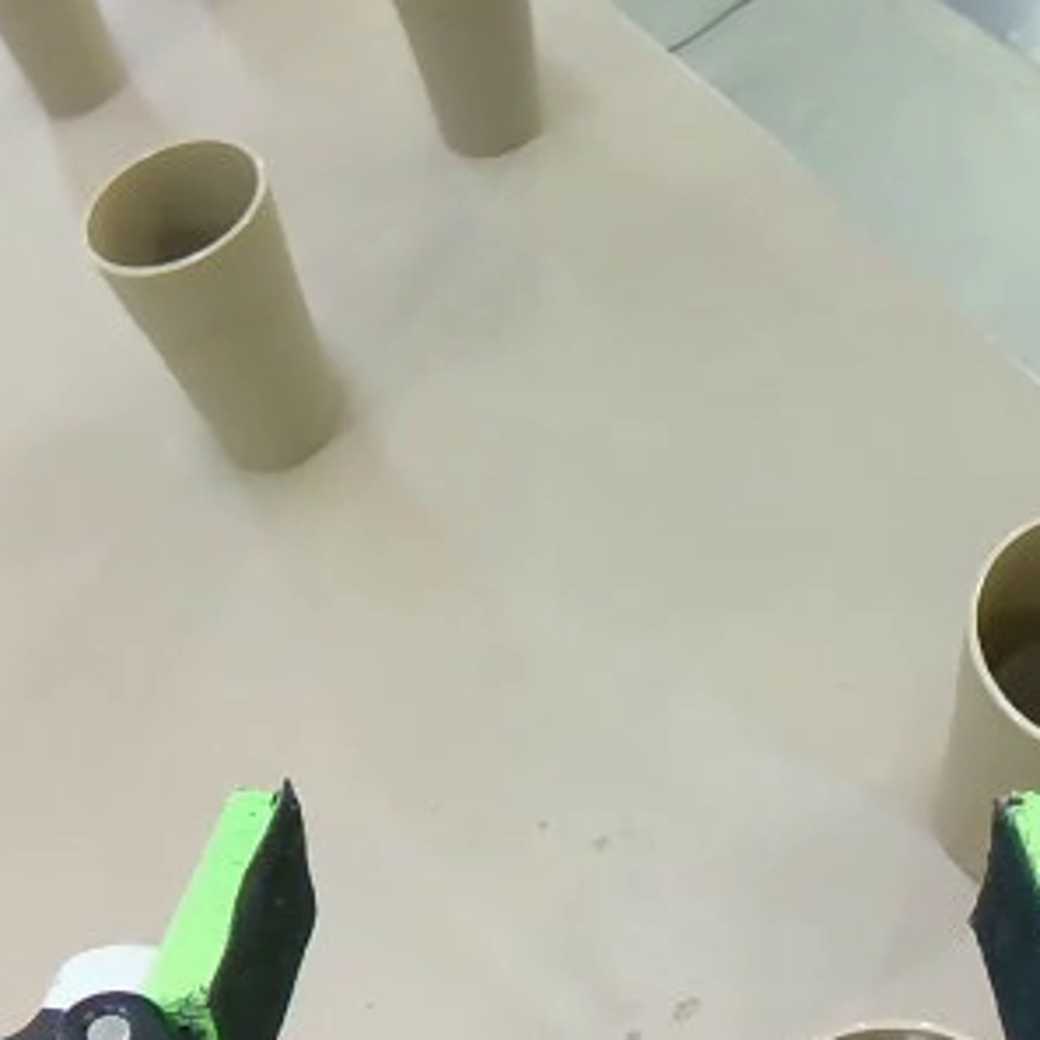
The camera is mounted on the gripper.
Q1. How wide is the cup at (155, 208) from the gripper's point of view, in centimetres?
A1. 7.1 centimetres

